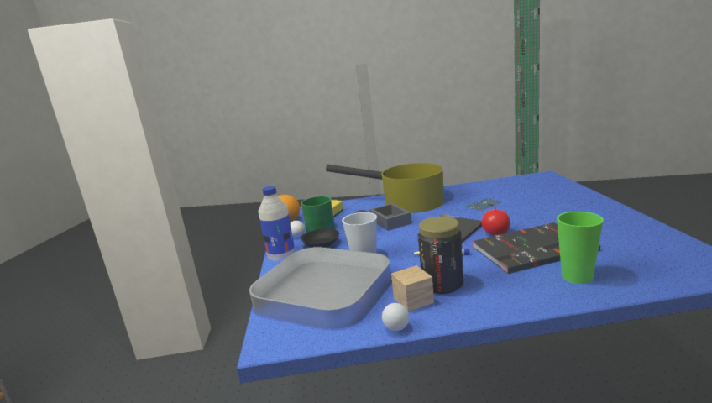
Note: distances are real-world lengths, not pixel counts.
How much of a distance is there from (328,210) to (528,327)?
563 millimetres

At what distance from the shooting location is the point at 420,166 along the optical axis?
1.31 meters

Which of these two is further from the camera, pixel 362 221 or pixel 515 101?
pixel 515 101

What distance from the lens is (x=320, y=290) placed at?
2.800ft

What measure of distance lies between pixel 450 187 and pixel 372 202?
0.25m

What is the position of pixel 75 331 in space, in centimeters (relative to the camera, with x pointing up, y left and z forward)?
(-69.0, 148.8, 237.0)

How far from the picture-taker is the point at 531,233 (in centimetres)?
95.3

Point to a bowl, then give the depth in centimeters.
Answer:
(321, 238), 109.0 centimeters

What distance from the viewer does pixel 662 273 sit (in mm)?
770

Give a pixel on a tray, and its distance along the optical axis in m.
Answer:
(391,221), 1.095 m

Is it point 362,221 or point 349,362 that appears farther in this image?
point 362,221

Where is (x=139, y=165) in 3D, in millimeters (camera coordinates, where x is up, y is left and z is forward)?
(143, 867, 1787)

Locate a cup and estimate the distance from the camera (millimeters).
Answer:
(361,232), 910 millimeters

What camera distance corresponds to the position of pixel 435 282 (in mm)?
784

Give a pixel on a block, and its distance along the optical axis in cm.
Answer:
(412, 288), 74.2 cm

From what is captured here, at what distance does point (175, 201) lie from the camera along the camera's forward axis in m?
1.98

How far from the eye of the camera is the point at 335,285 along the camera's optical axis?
865 millimetres

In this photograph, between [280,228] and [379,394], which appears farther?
[379,394]

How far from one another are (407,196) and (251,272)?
72.84 inches

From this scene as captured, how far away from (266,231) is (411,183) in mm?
401

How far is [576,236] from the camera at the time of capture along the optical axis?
73.7 cm
